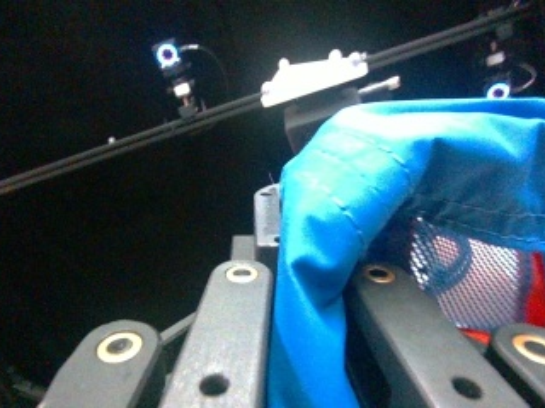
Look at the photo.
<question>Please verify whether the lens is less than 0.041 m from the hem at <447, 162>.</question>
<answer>no</answer>
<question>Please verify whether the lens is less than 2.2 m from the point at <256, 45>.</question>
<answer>yes</answer>
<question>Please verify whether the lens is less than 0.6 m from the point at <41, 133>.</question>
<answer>no</answer>
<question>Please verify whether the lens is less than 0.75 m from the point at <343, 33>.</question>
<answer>no</answer>
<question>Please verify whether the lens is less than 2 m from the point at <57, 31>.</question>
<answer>yes</answer>
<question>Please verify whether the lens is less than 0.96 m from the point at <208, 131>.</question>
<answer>no</answer>
